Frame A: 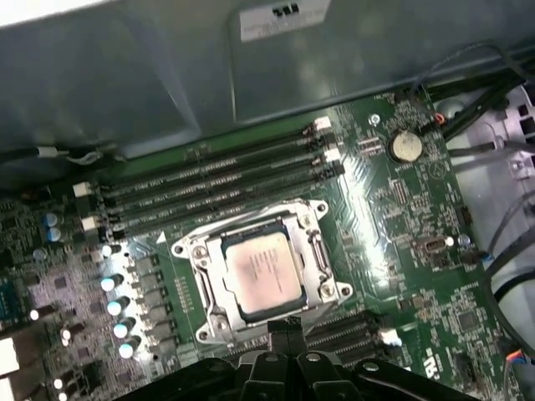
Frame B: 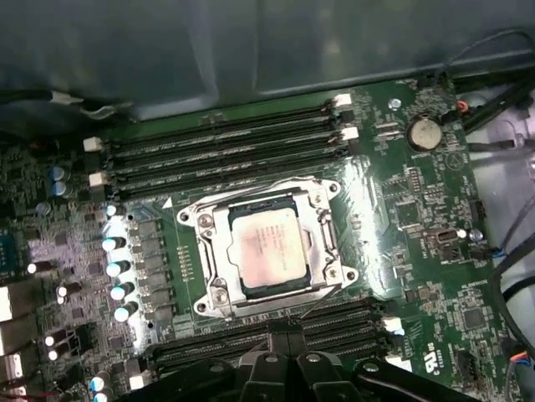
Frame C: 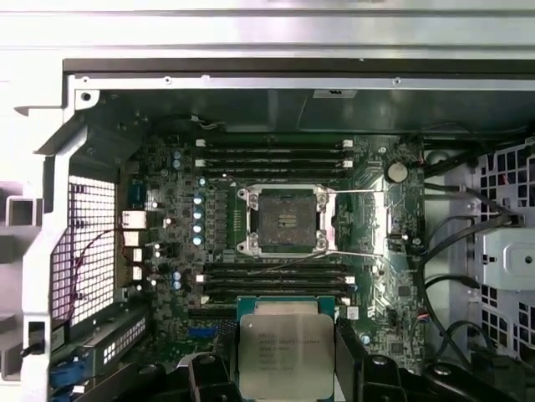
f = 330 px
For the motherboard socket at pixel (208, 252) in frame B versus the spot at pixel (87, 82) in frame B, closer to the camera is the spot at pixel (87, 82) in frame B.
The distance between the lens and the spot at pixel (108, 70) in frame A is 110 millimetres.
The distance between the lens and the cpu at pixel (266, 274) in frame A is 203 millimetres.
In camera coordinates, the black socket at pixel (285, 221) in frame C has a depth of 342 millimetres.
